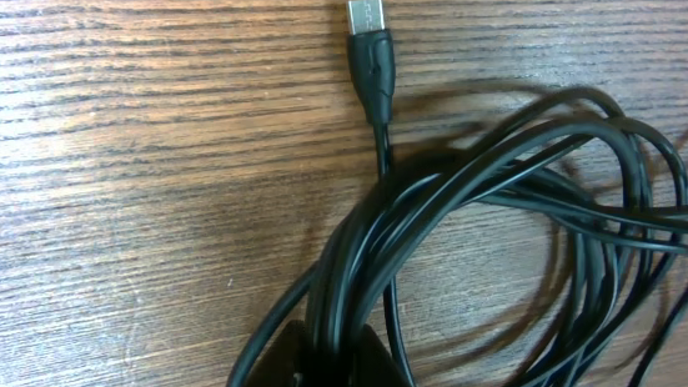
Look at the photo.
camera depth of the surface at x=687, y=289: 15.8 centimetres
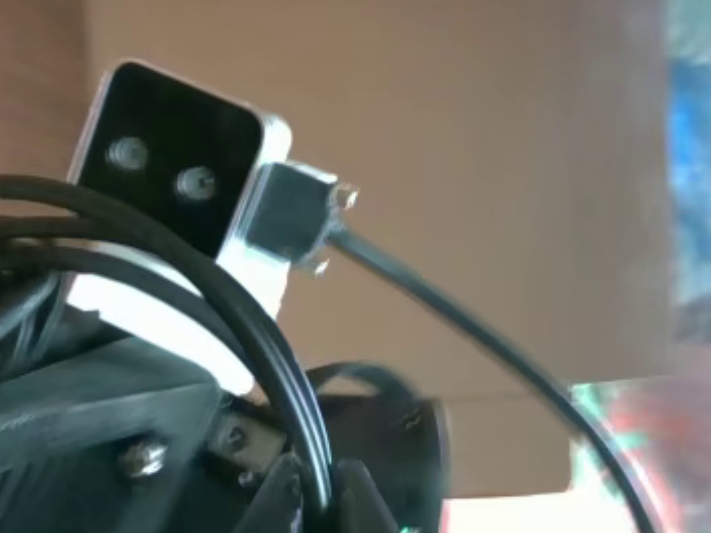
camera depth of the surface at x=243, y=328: 9.7 centimetres
